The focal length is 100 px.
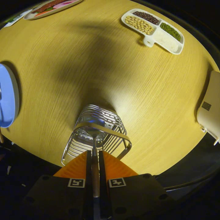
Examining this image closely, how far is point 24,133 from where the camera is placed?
201mm

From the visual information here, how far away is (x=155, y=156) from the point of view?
26.4cm

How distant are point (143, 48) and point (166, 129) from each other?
0.710 feet

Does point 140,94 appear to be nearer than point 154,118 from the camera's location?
Yes

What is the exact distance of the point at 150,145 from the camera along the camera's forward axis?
0.24 metres

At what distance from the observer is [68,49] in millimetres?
145

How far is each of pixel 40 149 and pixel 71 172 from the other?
0.24m

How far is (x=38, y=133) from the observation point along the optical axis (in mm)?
205

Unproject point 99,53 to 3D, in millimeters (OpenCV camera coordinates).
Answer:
(-14, -119, 154)

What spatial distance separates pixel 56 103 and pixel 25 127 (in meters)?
0.14

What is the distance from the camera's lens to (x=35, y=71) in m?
0.15

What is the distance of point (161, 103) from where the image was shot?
7.72 inches

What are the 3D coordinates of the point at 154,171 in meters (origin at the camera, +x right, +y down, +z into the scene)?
(0.198, 0.283, 0.311)

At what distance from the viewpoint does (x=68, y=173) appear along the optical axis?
0.07m

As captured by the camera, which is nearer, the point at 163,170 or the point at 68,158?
the point at 68,158

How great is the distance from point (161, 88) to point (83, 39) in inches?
7.38

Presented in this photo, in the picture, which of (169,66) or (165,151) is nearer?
(169,66)
